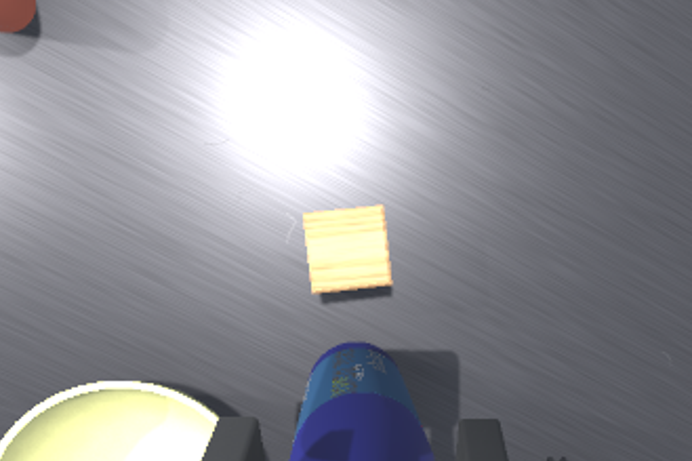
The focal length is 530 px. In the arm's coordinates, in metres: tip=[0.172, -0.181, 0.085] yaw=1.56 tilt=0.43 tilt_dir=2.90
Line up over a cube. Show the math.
Cube: at (348, 249)
Where the gripper would land: (358, 420)
Gap right in the image ~ -0.003 m
Gap up in the image ~ 0.048 m
Image right, in the arm's axes = (cos(yaw), sin(yaw)) = (cos(1.56), sin(1.56)) = (0.011, 1.000)
Image up, in the arm's axes = (-sin(yaw), cos(yaw)) = (-1.000, 0.011)
Move = gap right * image right + gap up * image up = -0.003 * (0.011, 1.000) + 0.048 * (-1.000, 0.011) = (-0.048, -0.002) m
Target = tip + move = (0.172, -0.181) + (-0.048, -0.002) = (0.124, -0.183) m
Distance to move = sqrt((-0.048)**2 + (-0.002)**2) = 0.048 m
Already lined up (within 0.02 m)? 0.048 >= 0.02, so no
